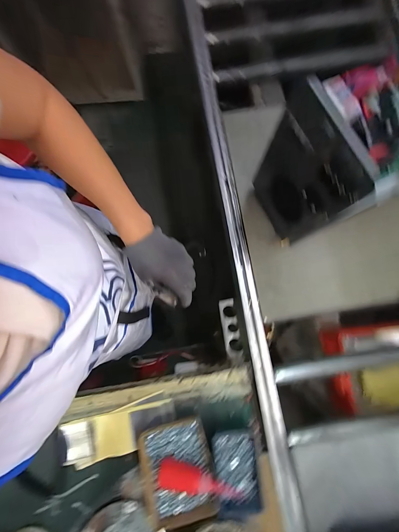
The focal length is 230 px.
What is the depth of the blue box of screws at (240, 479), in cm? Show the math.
Opposite edges: (231, 430), (242, 518)
Physical size ≈ 18.5 cm
Size in the image = √((242 − 231)² + (518 − 430)²) = 89 px
Depth = focal length × physical size / size in the image = 230 × 18.5 / 89 = 47.8 cm
